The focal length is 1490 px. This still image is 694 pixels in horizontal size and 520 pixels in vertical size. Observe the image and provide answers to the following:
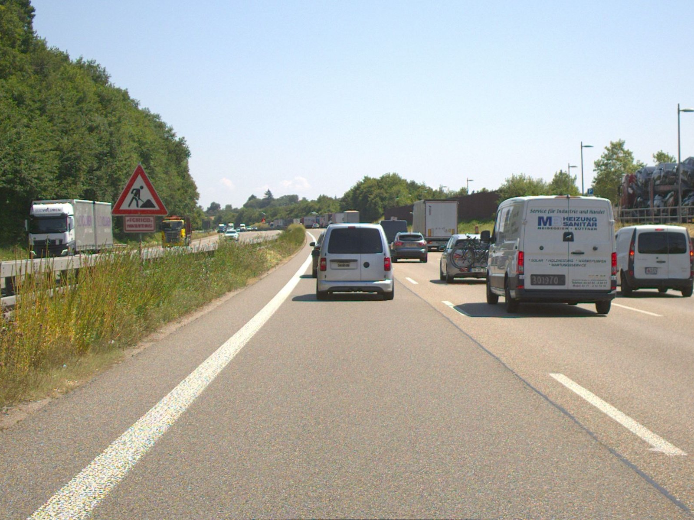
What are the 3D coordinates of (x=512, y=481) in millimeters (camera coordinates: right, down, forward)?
(1060, 1408, 9492)

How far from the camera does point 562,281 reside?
88.7ft

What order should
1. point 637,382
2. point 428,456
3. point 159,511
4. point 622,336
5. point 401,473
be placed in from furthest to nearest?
point 622,336 > point 637,382 > point 428,456 > point 401,473 > point 159,511

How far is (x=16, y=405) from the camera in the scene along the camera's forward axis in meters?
13.1

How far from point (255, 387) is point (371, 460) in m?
4.80

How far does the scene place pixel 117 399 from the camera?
45.4 feet

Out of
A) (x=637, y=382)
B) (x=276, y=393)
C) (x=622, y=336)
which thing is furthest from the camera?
(x=622, y=336)

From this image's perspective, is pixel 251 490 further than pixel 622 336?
No

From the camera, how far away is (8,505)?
27.9 ft

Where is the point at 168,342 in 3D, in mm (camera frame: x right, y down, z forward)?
(-2593, 1191, 21657)

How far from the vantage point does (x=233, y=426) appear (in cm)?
1182

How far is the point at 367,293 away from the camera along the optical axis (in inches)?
1295

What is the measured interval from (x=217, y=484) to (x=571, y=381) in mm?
7321

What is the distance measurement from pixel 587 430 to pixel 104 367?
721 cm

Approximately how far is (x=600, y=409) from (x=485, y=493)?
4.57 metres

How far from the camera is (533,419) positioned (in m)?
12.5

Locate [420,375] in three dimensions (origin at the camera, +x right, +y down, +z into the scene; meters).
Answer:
(0.79, 1.25, 16.15)

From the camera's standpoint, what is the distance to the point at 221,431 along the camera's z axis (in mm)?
11575

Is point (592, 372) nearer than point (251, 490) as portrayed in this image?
No

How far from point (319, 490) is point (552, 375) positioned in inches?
302

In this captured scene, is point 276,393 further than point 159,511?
Yes

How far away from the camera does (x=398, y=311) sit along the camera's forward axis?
28.8 metres

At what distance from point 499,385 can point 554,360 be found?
3.15 m
